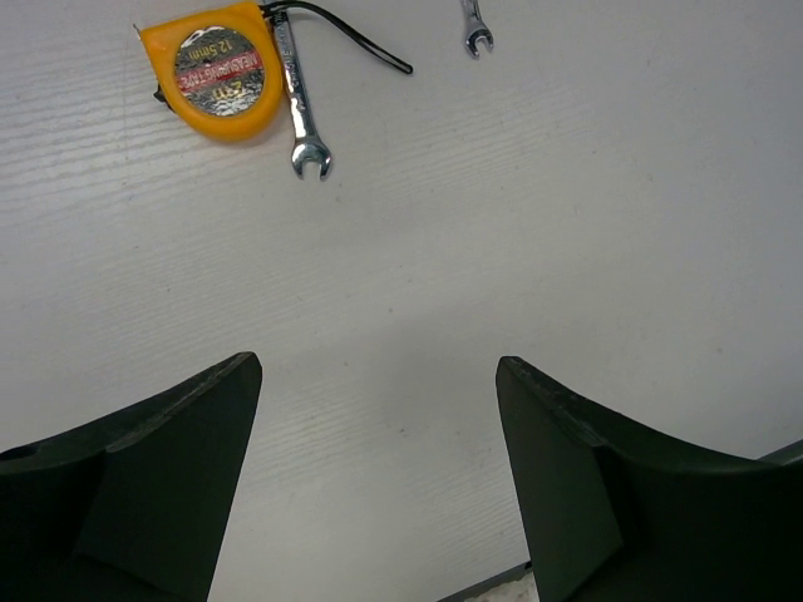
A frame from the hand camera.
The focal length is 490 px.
Operator: Splitting the photo into two halves along a vertical line through the gripper, is the silver wrench at (310, 149) found in the right or left part?
Robot: left
Operator: If a curtain were drawn across the photo starting from the right edge, would the round yellow tape measure at (216, 63) be hidden before the centre is?
Robot: no
